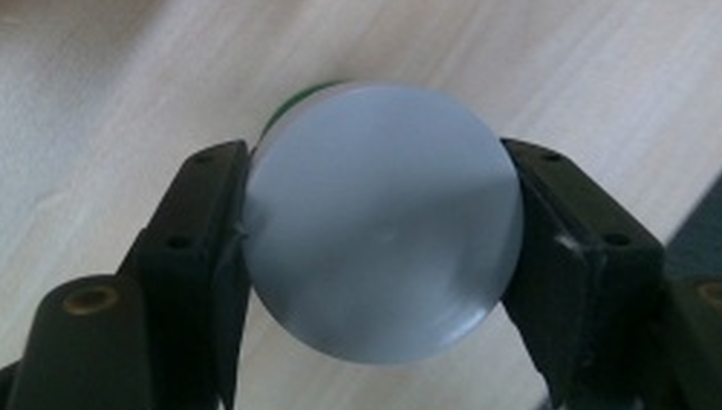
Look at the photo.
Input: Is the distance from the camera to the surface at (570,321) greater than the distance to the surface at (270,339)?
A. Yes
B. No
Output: B
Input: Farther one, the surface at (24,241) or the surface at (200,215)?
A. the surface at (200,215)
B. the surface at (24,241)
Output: B
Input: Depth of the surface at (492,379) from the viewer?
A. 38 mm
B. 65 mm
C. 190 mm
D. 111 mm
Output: C
